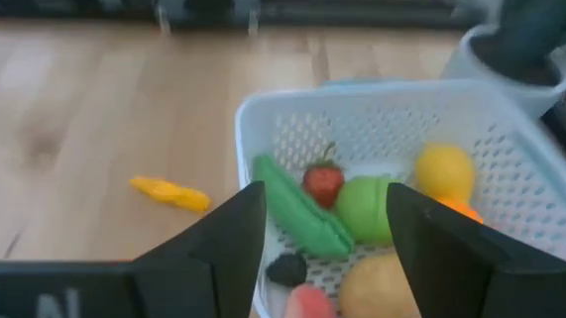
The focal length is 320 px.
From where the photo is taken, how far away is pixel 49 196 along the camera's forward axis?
25.4 centimetres

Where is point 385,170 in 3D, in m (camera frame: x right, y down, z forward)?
(0.091, 0.010, 0.284)

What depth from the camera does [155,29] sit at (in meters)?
0.400

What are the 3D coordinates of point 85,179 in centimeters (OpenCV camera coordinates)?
(-16.0, 1.7, 26.5)

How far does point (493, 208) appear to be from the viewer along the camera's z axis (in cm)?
24.1

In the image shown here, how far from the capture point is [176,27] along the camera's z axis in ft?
1.295

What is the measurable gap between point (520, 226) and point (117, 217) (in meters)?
0.292

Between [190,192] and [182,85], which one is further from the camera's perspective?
[182,85]

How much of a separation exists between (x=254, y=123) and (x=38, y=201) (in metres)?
0.181

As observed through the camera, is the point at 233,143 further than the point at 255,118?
Yes

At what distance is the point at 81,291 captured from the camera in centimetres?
3.5

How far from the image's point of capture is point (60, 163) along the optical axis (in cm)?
27.3

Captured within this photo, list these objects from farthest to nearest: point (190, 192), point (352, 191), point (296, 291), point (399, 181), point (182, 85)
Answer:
point (182, 85), point (399, 181), point (190, 192), point (352, 191), point (296, 291)

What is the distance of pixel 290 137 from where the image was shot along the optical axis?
0.803 ft

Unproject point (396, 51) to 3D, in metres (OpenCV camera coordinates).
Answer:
(0.146, -0.139, 0.406)

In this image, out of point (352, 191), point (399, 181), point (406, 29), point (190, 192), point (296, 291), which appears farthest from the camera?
point (406, 29)

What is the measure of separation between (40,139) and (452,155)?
1.143 feet

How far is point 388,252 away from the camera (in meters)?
0.229

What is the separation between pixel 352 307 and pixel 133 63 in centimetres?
32.7

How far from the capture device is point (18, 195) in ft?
0.829

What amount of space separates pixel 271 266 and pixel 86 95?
0.827 ft

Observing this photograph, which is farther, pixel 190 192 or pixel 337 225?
pixel 190 192

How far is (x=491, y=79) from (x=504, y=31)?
42 mm
